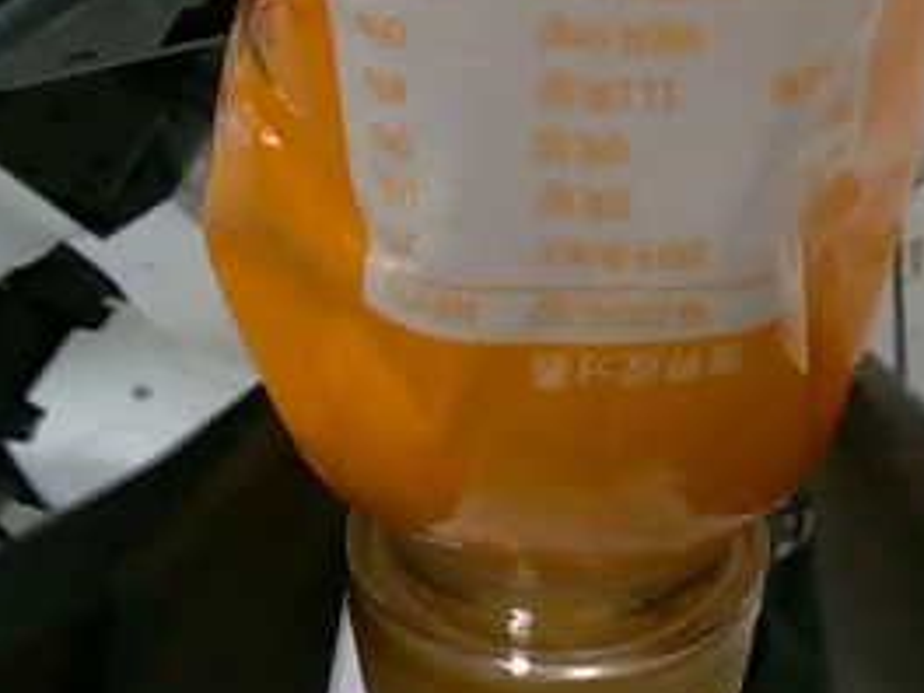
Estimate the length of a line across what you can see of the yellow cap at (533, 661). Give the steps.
True size ≈ 3.3 cm
Edges: (361, 660), (742, 664)
Apparent size = √((742 − 361)² + (664 − 660)²) = 381 px
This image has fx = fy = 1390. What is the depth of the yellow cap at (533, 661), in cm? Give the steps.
Distance from the camera = focal length × true size ÷ apparent size = 1390 × 3.3 ÷ 381 = 12.0 cm
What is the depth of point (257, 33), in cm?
9.5
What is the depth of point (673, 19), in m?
0.09
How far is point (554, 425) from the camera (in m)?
0.10
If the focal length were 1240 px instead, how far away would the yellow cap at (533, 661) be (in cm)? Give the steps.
Distance from the camera = focal length × true size ÷ apparent size = 1240 × 3.3 ÷ 381 = 10.7 cm
